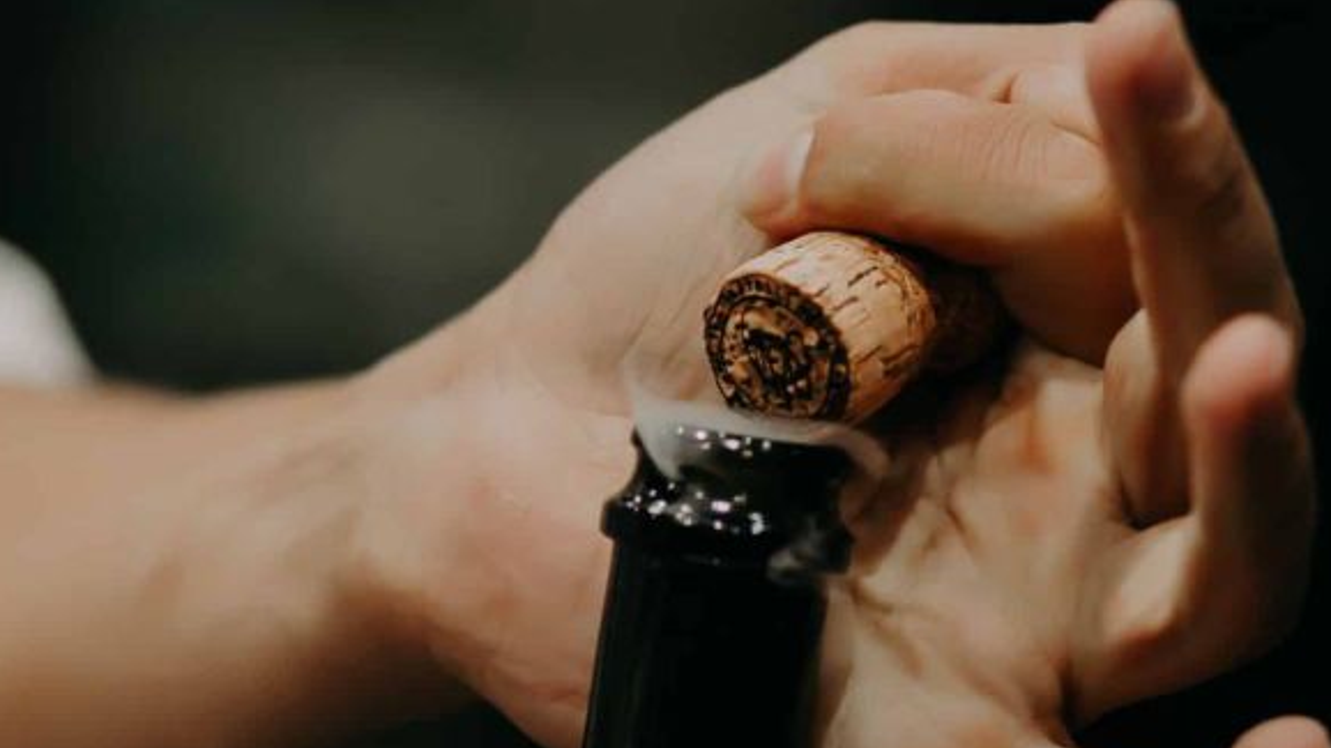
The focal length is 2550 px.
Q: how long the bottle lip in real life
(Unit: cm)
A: about 2.8 cm
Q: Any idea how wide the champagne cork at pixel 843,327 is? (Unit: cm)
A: about 2.5 cm
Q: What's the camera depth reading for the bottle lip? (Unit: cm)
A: about 32.5 cm
